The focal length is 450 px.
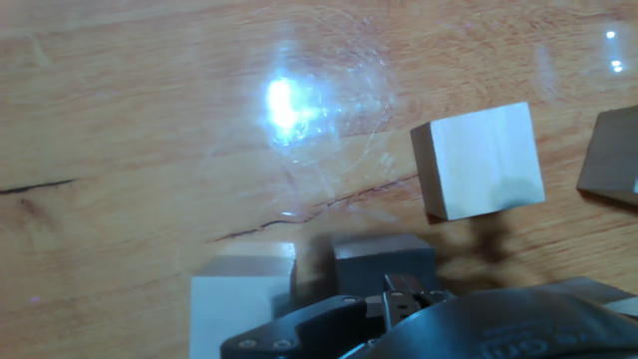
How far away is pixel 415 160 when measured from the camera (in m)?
0.324

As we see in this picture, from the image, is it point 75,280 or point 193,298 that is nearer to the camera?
point 193,298

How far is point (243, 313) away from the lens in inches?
10.30

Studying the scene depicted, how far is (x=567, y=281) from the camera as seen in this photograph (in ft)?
1.065

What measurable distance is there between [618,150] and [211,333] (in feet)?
0.917

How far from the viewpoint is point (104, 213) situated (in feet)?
1.046

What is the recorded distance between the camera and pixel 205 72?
318 millimetres

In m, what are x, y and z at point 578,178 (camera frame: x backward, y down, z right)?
(-0.328, -0.003, 0.183)

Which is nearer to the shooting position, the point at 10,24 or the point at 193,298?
the point at 193,298

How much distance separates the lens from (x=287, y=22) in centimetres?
31.8

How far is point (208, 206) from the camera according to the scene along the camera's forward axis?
1.053 ft

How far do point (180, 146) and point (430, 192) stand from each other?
0.176 m

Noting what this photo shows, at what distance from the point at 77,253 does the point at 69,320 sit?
4.8 cm

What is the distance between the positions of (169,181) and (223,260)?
6.9 cm

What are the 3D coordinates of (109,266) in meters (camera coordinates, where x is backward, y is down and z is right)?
(-0.320, 0.060, -0.153)

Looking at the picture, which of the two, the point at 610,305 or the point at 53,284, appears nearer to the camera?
the point at 610,305

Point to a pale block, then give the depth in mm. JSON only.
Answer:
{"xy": [478, 159], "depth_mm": 267}

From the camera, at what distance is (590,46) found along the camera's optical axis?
32.5cm
